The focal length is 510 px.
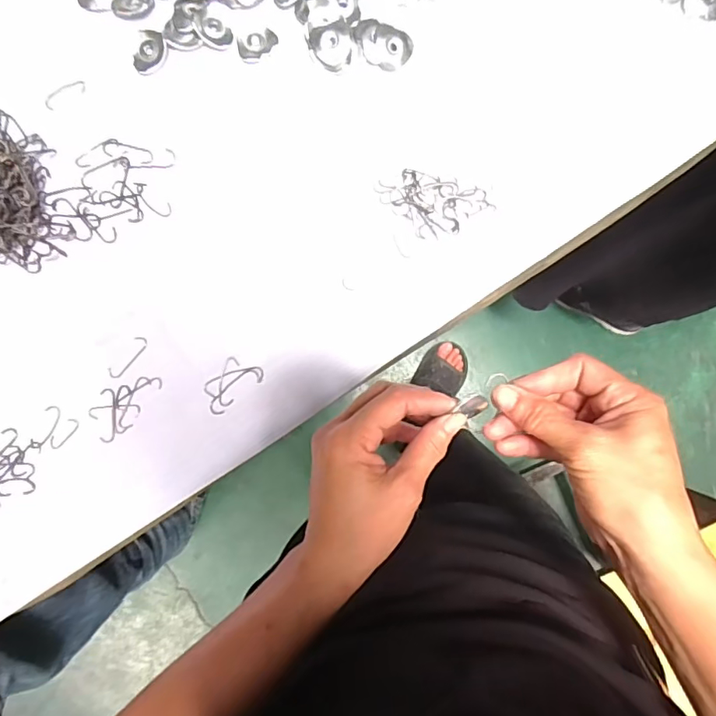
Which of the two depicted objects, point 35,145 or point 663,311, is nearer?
point 35,145

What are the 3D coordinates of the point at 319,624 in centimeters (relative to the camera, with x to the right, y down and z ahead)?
(-2.0, 13.7, 26.1)

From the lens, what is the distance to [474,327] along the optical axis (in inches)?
48.94

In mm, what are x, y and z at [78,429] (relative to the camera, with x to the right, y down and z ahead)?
(-229, 58, 418)

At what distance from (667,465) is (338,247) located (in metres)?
0.294

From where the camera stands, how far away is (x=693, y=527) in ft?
0.781

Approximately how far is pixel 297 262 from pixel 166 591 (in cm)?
107.7

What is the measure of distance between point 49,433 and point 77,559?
0.104 meters

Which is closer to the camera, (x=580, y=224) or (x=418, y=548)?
(x=418, y=548)

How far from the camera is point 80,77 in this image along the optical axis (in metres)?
0.444

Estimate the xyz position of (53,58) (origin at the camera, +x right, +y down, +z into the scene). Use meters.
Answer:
(-0.268, -0.263, 0.447)

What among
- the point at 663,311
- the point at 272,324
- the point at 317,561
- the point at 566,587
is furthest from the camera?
the point at 663,311

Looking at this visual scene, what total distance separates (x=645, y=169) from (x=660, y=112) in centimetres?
5.8

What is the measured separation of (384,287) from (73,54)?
0.341m

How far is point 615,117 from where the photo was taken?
0.460m

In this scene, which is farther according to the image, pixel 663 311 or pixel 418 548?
pixel 663 311

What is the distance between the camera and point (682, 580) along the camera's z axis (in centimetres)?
23.0

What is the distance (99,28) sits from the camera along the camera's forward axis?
17.66 inches

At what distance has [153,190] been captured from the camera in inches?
17.23

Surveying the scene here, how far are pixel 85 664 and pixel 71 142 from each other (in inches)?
46.34

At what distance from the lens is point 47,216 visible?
0.432 meters

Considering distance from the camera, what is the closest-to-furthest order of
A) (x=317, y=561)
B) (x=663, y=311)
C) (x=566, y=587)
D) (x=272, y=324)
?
(x=317, y=561), (x=566, y=587), (x=272, y=324), (x=663, y=311)

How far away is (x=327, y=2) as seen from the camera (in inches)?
17.07
